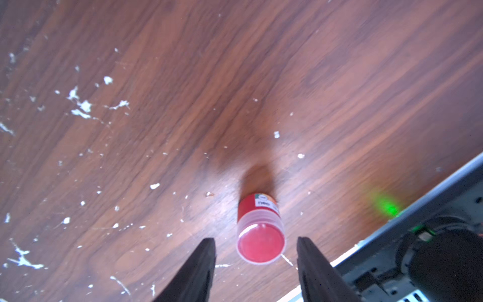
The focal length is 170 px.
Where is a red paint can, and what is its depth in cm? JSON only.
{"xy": [260, 242], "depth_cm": 11.0}
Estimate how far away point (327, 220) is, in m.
0.148
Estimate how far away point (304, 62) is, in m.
0.115
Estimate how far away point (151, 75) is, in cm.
11.5
